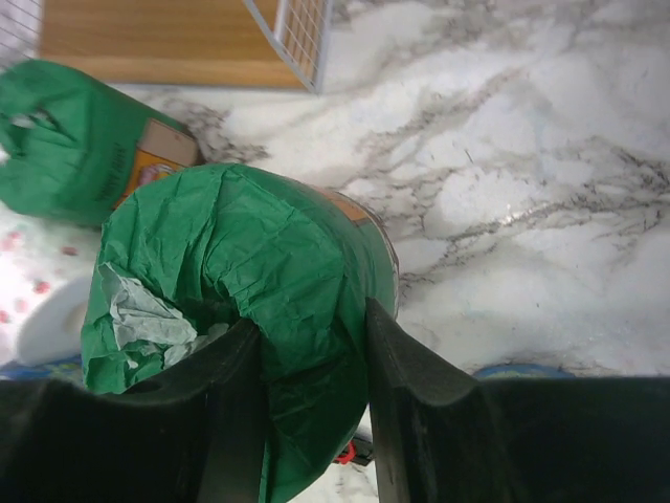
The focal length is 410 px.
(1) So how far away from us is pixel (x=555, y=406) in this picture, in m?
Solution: roughly 0.032 metres
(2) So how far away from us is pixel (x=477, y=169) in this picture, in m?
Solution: roughly 0.304 metres
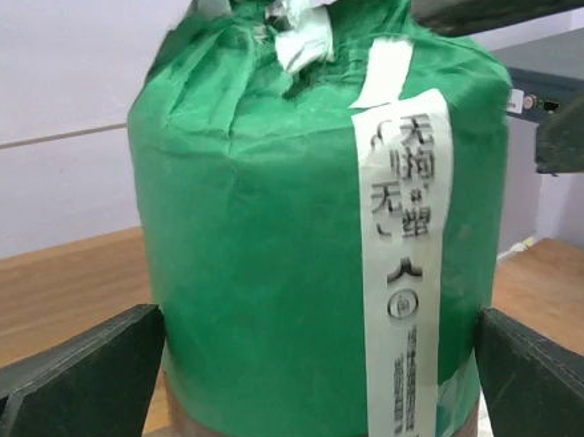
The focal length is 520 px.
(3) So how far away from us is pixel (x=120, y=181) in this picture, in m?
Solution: roughly 0.443 metres
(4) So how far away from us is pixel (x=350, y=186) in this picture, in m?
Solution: roughly 0.104 metres
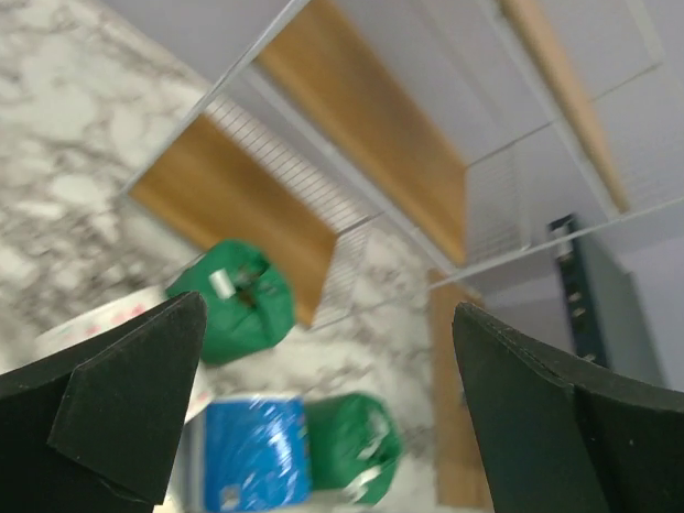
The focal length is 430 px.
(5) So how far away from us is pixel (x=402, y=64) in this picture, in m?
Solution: roughly 0.596 metres
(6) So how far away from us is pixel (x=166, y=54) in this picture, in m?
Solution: roughly 0.607 metres
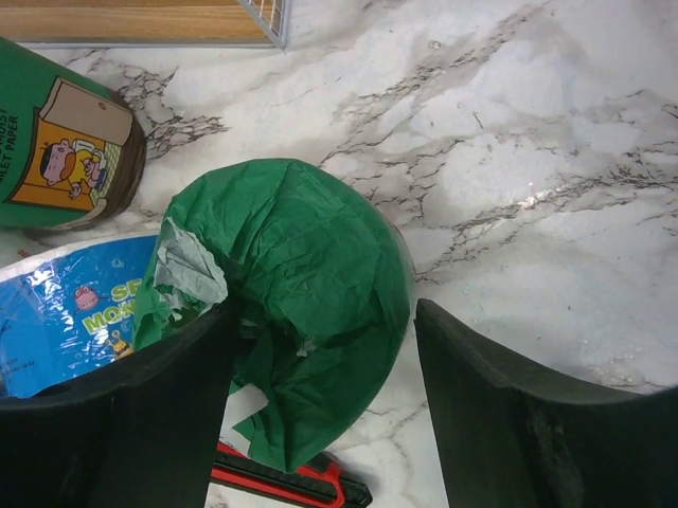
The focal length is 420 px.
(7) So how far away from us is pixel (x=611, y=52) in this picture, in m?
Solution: roughly 0.225 metres
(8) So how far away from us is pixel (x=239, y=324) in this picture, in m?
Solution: roughly 0.145 metres
